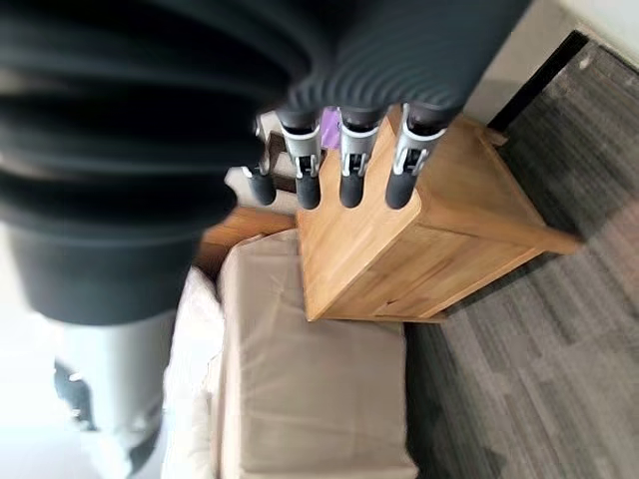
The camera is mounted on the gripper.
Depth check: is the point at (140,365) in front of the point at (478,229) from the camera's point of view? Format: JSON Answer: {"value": true}
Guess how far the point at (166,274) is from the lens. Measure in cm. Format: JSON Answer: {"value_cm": 6.2}
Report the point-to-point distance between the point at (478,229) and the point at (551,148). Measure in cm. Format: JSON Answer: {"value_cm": 35.3}
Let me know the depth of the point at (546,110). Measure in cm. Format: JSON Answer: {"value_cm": 67.1}
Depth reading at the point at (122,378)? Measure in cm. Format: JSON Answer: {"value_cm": 6.6}
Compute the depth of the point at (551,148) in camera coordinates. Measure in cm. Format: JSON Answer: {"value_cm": 65.6}
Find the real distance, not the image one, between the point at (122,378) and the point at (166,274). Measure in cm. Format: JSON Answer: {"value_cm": 2.5}
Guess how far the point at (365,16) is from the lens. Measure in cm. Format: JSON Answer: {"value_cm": 5.7}
